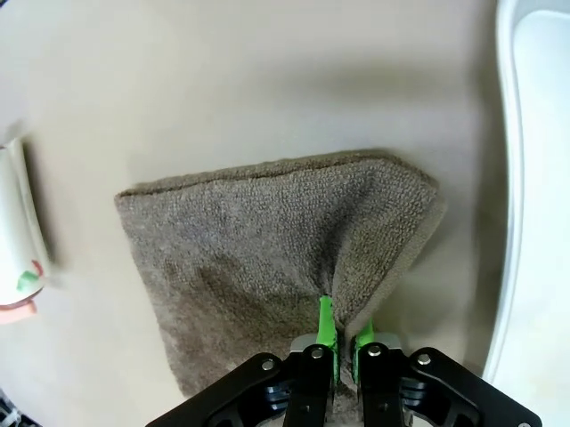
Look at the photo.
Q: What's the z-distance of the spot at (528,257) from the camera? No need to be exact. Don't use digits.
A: Thirteen centimetres
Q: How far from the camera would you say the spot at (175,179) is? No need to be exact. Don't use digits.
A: Sixteen centimetres
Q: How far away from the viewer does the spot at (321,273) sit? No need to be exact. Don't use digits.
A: Fourteen centimetres
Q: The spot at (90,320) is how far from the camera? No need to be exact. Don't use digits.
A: Twenty-two centimetres
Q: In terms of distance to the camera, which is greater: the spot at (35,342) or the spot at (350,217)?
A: The spot at (35,342)
